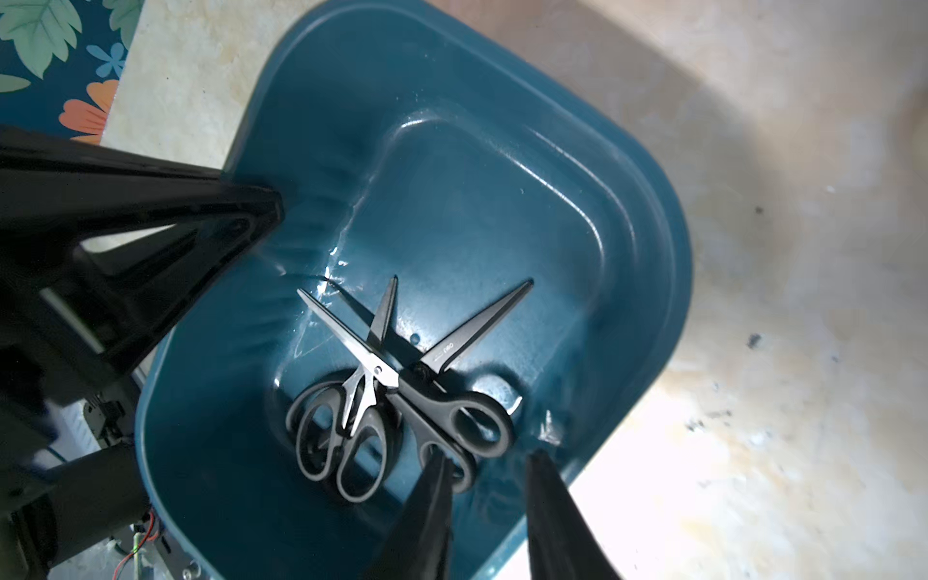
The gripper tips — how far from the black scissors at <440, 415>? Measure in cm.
About 6.1 centimeters
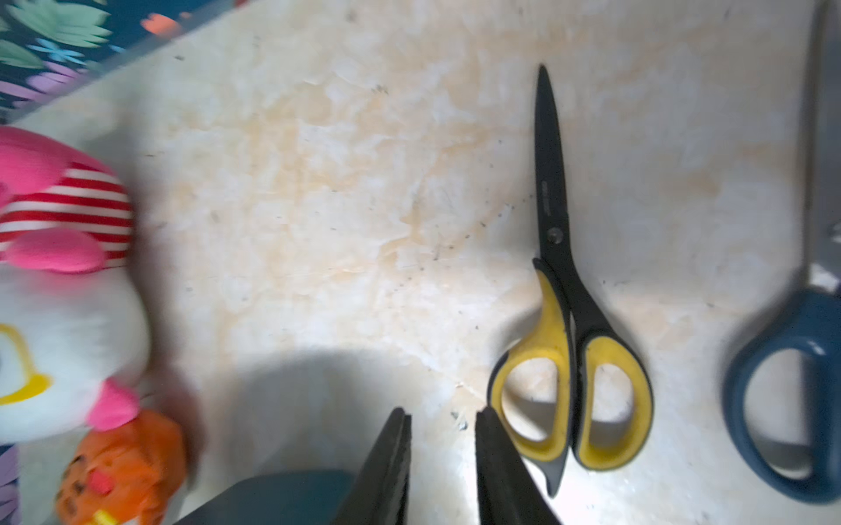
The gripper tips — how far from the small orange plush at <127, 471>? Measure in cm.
About 21.2 centimeters
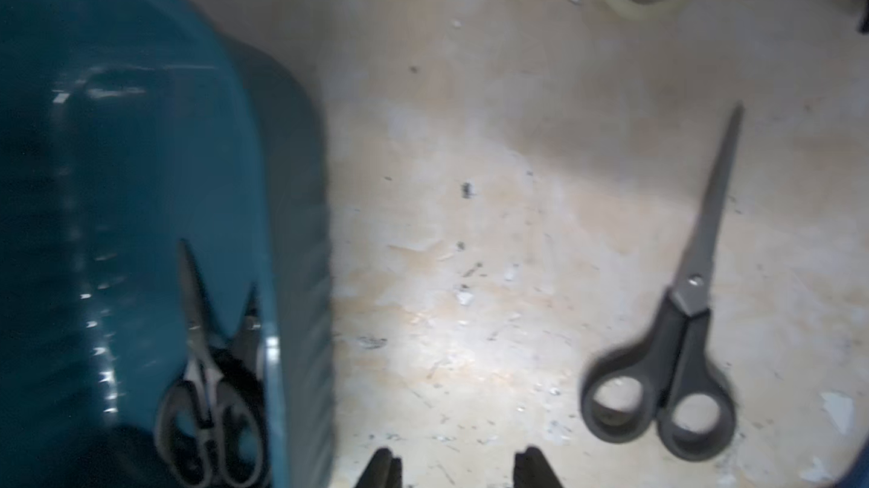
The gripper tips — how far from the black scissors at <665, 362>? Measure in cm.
About 12.4 centimeters
